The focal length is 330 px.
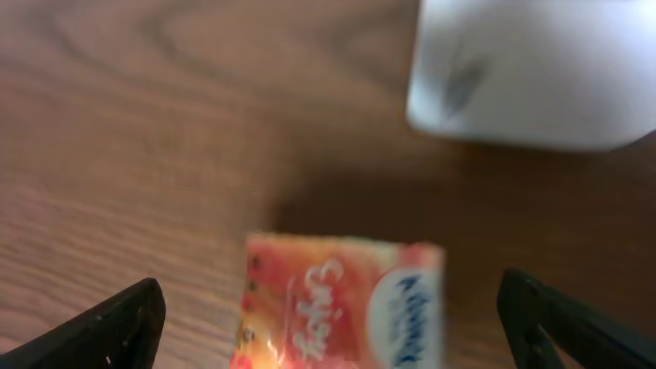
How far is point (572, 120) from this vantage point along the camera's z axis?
12.5 cm

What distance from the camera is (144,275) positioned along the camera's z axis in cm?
15.7

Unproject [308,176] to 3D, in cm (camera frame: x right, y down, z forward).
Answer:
(-0.8, -0.3, 15.6)

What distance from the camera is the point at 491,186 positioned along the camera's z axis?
0.141m

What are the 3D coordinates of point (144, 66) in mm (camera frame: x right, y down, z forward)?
(-104, -67, 189)

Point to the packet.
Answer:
[343, 301]

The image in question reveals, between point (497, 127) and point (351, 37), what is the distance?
0.279 ft

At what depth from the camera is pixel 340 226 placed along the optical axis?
147 mm

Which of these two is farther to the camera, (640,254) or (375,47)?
(375,47)

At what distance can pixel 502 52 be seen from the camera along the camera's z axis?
10.4cm

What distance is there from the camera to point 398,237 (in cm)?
14.2

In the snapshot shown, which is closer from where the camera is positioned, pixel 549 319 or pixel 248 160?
pixel 549 319

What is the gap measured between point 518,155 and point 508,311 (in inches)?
3.04

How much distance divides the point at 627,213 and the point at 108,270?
229 millimetres

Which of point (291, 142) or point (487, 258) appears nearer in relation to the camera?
point (487, 258)

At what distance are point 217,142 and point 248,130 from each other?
17 millimetres

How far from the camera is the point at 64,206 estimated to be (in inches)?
6.86

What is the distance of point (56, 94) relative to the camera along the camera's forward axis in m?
0.195
